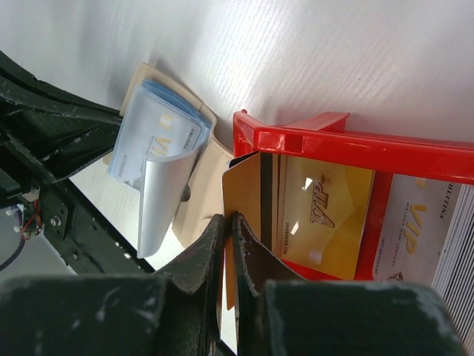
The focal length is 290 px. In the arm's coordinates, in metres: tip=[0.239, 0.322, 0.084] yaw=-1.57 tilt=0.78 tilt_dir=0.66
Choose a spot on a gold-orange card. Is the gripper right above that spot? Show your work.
Gold-orange card: at (248, 186)
Where the gripper would land: (281, 185)
Offset right in the image ≈ 0.010 m, ignoring height (the point only appears left of the landing spot because of the viewpoint)
Offset up in the image ≈ 0.019 m
Image right, in the arm's axes = (cos(yaw), sin(yaw)) = (cos(-1.57), sin(-1.57)) = (0.001, -1.000)
Image up, in the arm's axes = (-sin(yaw), cos(yaw)) = (1.000, 0.001)
Move = offset right · image right + offset up · image up = 0.010 · (0.001, -1.000) + 0.019 · (1.000, 0.001) = (0.019, -0.010) m
Goal = tip + move = (0.239, 0.322) + (0.019, -0.010) = (0.258, 0.312) m
Length of the move = √(0.019² + (-0.010)²) = 0.021 m
Lined up (within 0.02 m)? 0.021 ≥ 0.02, so no
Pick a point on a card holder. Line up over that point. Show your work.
Card holder: at (201, 196)
Where the gripper would land: (281, 185)
Offset right in the image ≈ -0.069 m
Offset up in the image ≈ -0.020 m
Image right, in the arm's axes = (cos(yaw), sin(yaw)) = (cos(-1.57), sin(-1.57)) = (0.001, -1.000)
Image up, in the arm's axes = (-sin(yaw), cos(yaw)) = (1.000, 0.001)
Move = offset right · image right + offset up · image up = -0.069 · (0.001, -1.000) + (-0.020) · (1.000, 0.001) = (-0.020, 0.069) m
Goal = tip + move = (0.239, 0.322) + (-0.020, 0.069) = (0.219, 0.391) m
Length of the move = √((-0.020)² + 0.069²) = 0.072 m
Lined up before moving (within 0.02 m)? 0.072 ≥ 0.02, so no
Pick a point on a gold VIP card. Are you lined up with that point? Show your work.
Gold VIP card: at (326, 215)
Where the gripper would land: (281, 185)
Offset right in the image ≈ 0.036 m
Offset up in the image ≈ -0.010 m
Image right, in the arm's axes = (cos(yaw), sin(yaw)) = (cos(-1.57), sin(-1.57)) = (0.001, -1.000)
Image up, in the arm's axes = (-sin(yaw), cos(yaw)) = (1.000, 0.001)
Move = offset right · image right + offset up · image up = 0.036 · (0.001, -1.000) + (-0.010) · (1.000, 0.001) = (-0.010, -0.036) m
Goal = tip + move = (0.239, 0.322) + (-0.010, -0.036) = (0.229, 0.286) m
Length of the move = √((-0.010)² + (-0.036)²) = 0.037 m
Lined up (within 0.02 m)? 0.037 ≥ 0.02, so no
